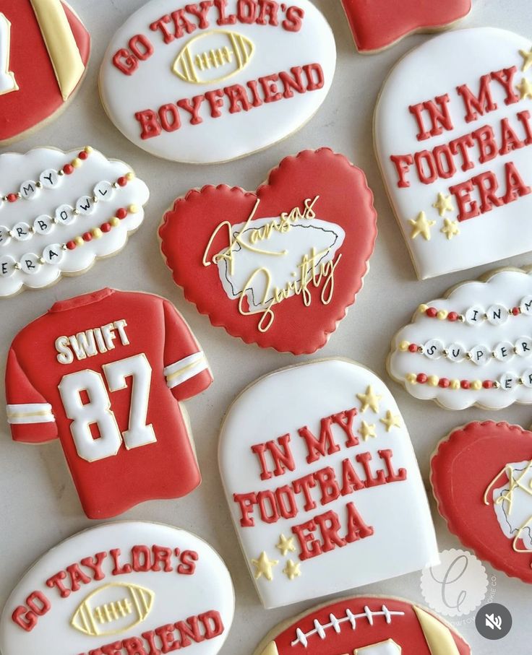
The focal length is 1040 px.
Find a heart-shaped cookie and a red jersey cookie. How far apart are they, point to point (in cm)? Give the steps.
Heart-shaped cookie: at (276, 250), depth ≈ 42.5 cm
Red jersey cookie: at (110, 395), depth ≈ 42.2 cm
Gap in the image plane ≈ 9.0 cm
Depth gap = 42.5 − 42.2 = 0.3 cm
Total distance = √(gap in the image plane² + depth gap²) = √(9.0² + 0.3²) = 9.0 cm
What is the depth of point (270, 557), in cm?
42.9
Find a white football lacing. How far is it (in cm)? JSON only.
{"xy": [344, 619], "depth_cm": 43.4}
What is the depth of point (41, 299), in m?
0.429
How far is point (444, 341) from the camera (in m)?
0.434
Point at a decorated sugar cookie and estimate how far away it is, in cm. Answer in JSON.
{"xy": [323, 483], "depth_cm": 43.0}
